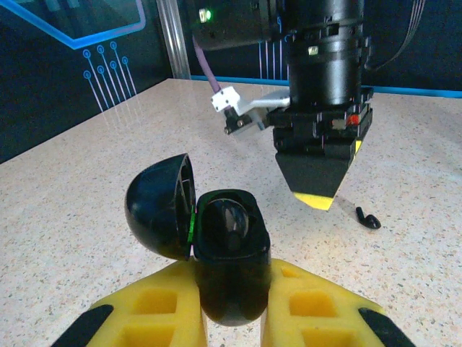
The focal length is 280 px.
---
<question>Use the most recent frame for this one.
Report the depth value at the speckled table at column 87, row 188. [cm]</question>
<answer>40.2 cm</answer>
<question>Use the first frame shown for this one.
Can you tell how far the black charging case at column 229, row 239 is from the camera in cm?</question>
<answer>6.6 cm</answer>
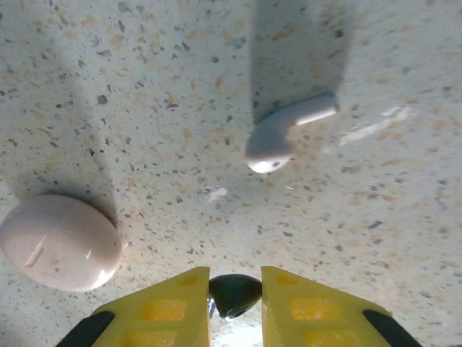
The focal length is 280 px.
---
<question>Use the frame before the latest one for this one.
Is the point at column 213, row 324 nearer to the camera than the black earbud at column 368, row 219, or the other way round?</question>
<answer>the point at column 213, row 324</answer>
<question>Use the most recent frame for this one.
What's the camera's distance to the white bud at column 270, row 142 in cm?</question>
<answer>8.6 cm</answer>
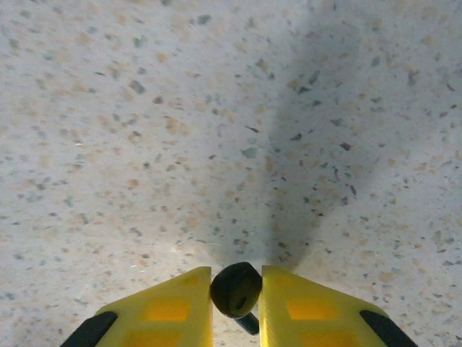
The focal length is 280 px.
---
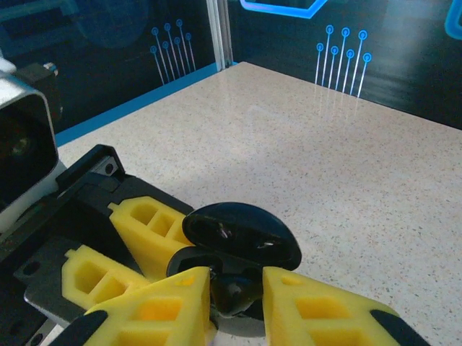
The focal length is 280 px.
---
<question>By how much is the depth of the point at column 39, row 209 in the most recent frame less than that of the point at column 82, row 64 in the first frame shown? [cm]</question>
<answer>46.9 cm</answer>
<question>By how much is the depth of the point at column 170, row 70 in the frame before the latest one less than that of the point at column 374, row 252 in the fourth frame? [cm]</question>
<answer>25.9 cm</answer>
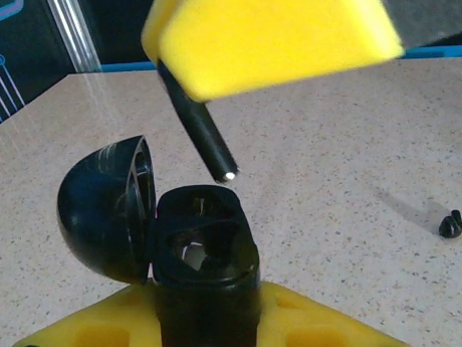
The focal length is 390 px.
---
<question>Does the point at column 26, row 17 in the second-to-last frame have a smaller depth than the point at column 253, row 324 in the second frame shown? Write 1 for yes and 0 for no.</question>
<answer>0</answer>
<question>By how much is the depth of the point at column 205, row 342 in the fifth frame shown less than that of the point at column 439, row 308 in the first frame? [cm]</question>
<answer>14.6 cm</answer>
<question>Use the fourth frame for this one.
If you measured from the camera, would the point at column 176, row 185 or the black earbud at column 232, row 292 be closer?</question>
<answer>the black earbud at column 232, row 292</answer>
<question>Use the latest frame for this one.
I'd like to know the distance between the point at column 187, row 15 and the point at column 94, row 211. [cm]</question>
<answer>3.7 cm</answer>
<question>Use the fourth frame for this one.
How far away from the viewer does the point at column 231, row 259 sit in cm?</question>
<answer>11.0 cm</answer>
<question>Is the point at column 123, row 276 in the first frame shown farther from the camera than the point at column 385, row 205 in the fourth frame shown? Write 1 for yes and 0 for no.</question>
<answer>0</answer>
